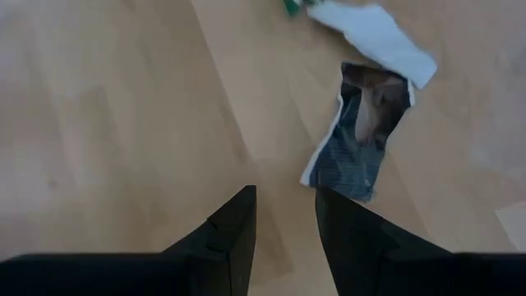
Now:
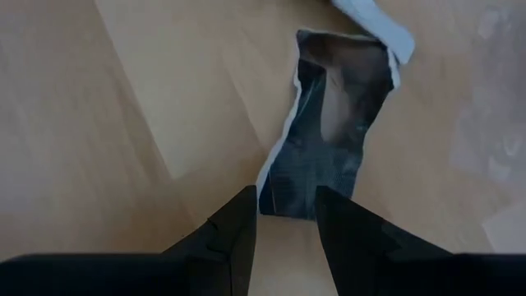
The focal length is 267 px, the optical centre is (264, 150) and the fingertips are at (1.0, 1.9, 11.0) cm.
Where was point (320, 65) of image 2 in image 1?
[357, 86]
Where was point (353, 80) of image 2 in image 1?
[381, 99]
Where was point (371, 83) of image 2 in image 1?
[394, 102]
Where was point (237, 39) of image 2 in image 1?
[297, 67]
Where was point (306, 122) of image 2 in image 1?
[345, 126]
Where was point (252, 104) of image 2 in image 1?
[307, 112]
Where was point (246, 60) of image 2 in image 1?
[303, 81]
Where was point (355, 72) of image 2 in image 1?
[383, 93]
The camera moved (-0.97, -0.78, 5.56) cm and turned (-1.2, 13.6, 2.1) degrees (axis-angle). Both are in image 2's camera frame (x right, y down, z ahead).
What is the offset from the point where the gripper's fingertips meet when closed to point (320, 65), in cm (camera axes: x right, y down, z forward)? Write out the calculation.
Match in image 1: (357, 86)
Lens distortion: small
Without the rotation = (357, 86) rotated by (1.2, -13.6, -2.1) degrees = (288, 81)
Shift in x = 288 - 320 = -32 px
Pixels from centre = 288 - 264 = 24 px
Depth = (focal length * move right - pixels from centre * move ahead) / shift = (267 * (-0.97) - 24 * 5.56) / (-32) = (-258.99 - 133.44) / (-32) = -392.43 / (-32) = 12.3 cm
Right of the camera = (x - centre x) * depth / focal length = (320 - 264) * 12.3 / 267 = 2.6 cm
Down from the camera = (y - centre y) * depth / focal length = (65 - 150) * 12.3 / 267 = -3.9 cm
From the fingertips = (right, down, depth) - fingertips = (2.6, -3.9, 12.3) - (1.0, 1.9, 11.0) = (1.6, -5.8, 1.3) cm
Between the fingers? no
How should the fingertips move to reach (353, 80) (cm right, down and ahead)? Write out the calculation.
Match in image 1: (381, 99)
Lens distortion: small
Without the rotation = (381, 99) rotated by (1.2, -13.6, -2.1) degrees = (310, 94)
Shift in x = 310 - 353 = -43 px
Pixels from centre = 310 - 264 = 46 px
Depth = (focal length * move right - pixels from centre * move ahead) / shift = (267 * (-0.97) - 46 * 5.56) / (-43) = (-258.99 - 255.76) / (-43) = -514.75 / (-43) = 12.0 cm
Right of the camera = (x - centre x) * depth / focal length = (353 - 264) * 12.0 / 267 = 4.0 cm
Down from the camera = (y - centre y) * depth / focal length = (80 - 150) * 12.0 / 267 = -3.1 cm
From the fingertips = (right, down, depth) - fingertips = (4.0, -3.1, 12.0) - (1.0, 1.9, 11.0) = (3.0, -5.0, 1.0) cm
Between the fingers? no
